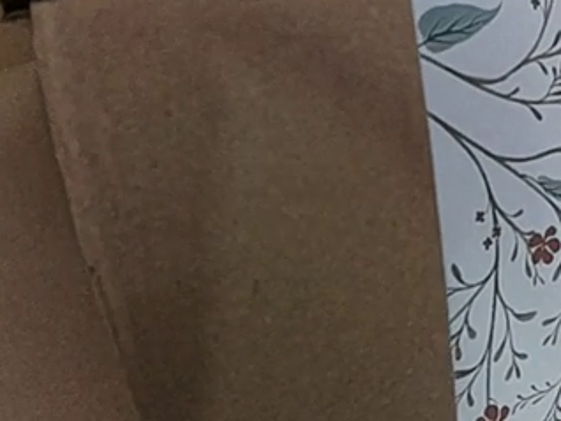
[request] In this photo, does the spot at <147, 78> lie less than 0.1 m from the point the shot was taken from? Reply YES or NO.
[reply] YES.
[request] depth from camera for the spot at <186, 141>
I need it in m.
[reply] 0.071 m.
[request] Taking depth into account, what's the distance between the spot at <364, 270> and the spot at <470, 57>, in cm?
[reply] 12.8 cm.
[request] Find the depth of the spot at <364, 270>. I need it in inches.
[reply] 3.2 in.
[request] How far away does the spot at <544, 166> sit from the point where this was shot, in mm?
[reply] 203 mm.
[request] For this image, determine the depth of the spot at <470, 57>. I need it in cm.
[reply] 18.4 cm.
